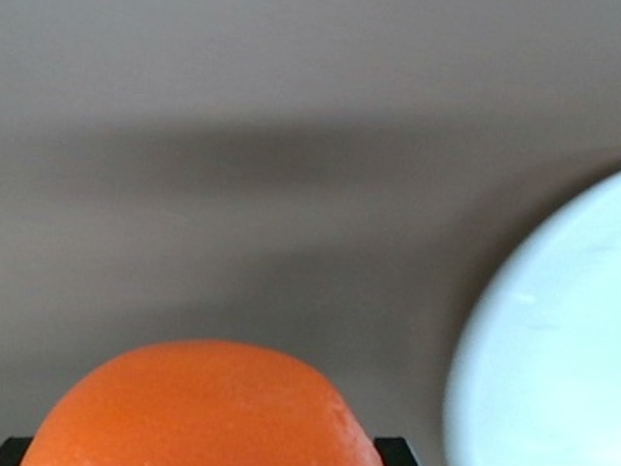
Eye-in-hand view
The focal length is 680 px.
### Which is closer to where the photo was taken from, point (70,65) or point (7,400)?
point (70,65)

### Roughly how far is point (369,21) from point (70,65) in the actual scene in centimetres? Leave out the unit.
12.1

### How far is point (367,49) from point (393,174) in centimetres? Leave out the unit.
5.5

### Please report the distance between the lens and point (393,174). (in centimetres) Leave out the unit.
29.5

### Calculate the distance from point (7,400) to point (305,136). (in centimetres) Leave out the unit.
18.0

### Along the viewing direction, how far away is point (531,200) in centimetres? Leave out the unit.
31.0

